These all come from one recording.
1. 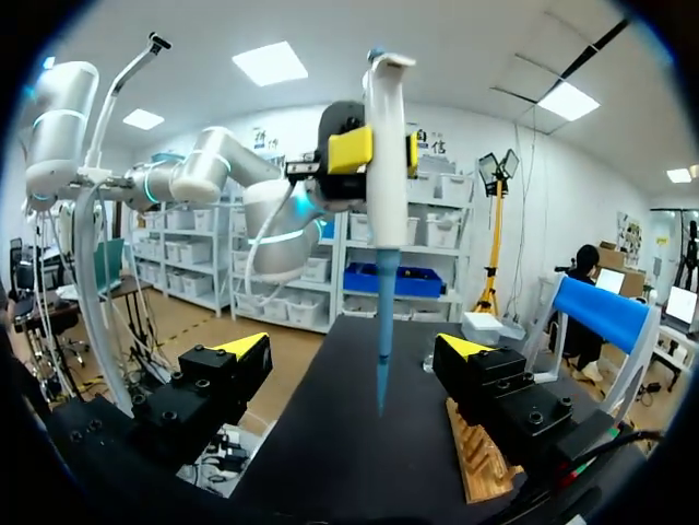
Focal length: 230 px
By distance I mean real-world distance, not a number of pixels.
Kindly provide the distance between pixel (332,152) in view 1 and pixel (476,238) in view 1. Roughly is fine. approximately 8 feet
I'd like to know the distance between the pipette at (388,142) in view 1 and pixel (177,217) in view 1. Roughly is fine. approximately 10 feet
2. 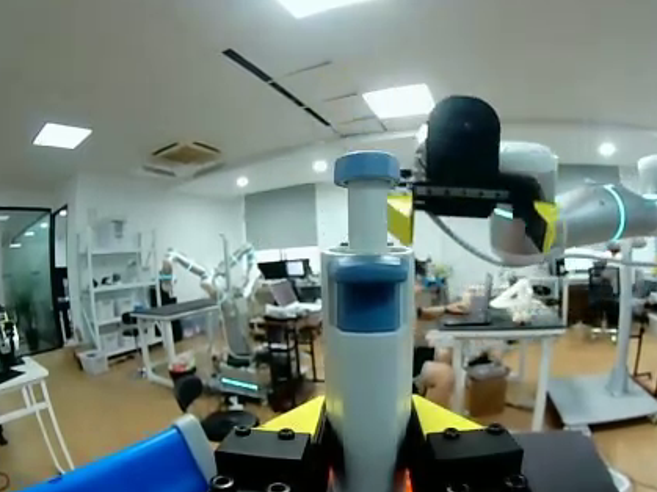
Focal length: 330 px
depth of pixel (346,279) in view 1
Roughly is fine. approximately 6 feet
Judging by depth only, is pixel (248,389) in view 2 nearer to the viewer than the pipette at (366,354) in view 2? no
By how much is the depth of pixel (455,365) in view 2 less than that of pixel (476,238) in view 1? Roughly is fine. 2 feet
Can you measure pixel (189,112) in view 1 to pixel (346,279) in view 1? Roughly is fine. approximately 10 feet
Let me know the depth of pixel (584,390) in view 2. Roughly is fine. approximately 6 feet
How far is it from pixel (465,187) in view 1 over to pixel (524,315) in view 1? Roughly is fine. approximately 6 feet
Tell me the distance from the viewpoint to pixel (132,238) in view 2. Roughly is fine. approximately 14 feet
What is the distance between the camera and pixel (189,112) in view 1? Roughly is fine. approximately 7 feet
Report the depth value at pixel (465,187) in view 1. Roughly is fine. approximately 6 feet
